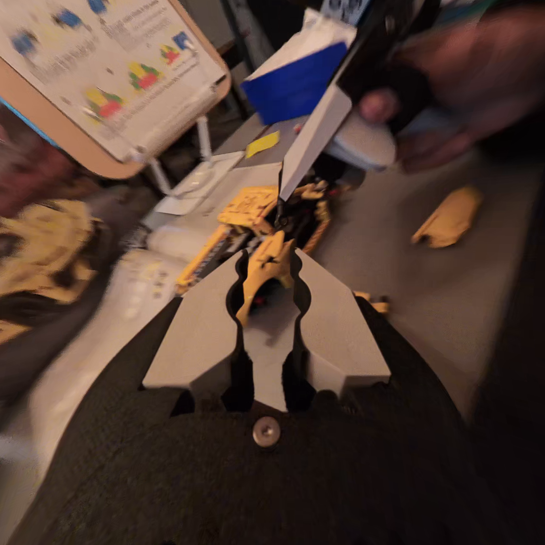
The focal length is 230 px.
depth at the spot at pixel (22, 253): 33.0 cm.
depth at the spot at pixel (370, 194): 27.4 cm.
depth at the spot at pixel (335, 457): 4.6 cm.
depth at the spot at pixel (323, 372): 6.8 cm.
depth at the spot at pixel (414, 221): 22.3 cm.
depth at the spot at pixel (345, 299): 9.3 cm.
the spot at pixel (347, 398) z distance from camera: 6.3 cm.
